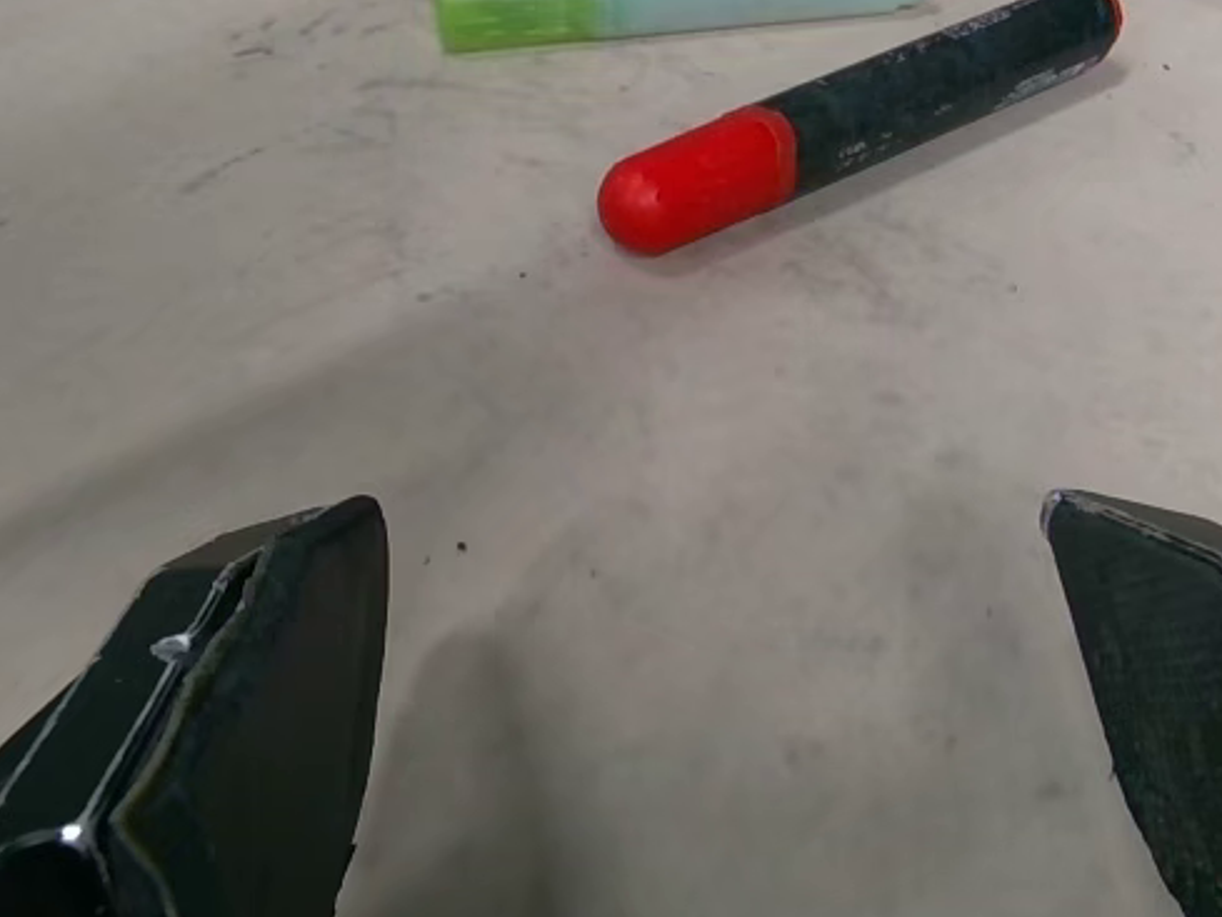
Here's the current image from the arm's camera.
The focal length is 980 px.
Operator: Tell me how wide the marker seen at column 778, row 148 is. [m] Answer in a sentence.
Robot: From the image, the width of the marker seen at column 778, row 148 is estimated at 0.017 m.
Operator: Guess how far the marker seen at column 778, row 148 is from the lens. [m] Answer in a sentence.
Robot: The camera is separated from the marker seen at column 778, row 148 by 0.159 m.
